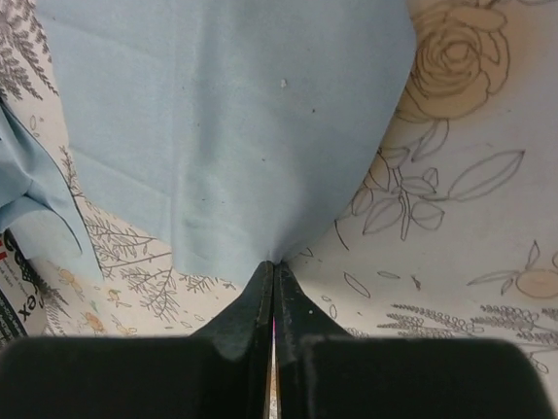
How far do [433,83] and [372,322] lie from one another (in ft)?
0.293

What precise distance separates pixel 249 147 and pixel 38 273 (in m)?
0.234

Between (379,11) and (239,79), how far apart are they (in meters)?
0.043

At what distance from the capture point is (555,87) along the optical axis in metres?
0.082

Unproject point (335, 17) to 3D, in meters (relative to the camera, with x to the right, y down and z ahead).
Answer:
(0.014, -0.047, 0.094)

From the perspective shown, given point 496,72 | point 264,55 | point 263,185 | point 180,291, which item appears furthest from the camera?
point 180,291

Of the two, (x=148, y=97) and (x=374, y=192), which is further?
(x=148, y=97)

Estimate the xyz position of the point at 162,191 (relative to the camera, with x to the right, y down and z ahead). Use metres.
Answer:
(-0.048, -0.008, 0.159)

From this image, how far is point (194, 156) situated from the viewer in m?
0.137

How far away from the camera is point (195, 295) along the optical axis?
19.0 cm

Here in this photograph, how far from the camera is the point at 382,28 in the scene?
9.1 centimetres

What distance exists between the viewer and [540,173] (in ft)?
0.301

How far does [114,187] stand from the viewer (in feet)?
0.570

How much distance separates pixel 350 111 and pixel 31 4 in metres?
0.124

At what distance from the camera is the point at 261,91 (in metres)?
0.112

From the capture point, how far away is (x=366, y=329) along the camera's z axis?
0.481 feet

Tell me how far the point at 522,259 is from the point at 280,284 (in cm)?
6.8

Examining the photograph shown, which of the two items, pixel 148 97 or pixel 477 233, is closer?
pixel 477 233

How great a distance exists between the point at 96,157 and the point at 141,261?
5.9 cm

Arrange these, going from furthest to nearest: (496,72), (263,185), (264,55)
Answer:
(263,185)
(264,55)
(496,72)

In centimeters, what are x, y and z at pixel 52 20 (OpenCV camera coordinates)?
(-8.2, -6.8, 13.8)

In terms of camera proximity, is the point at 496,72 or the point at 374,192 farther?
the point at 374,192

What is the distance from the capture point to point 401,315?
0.443ft
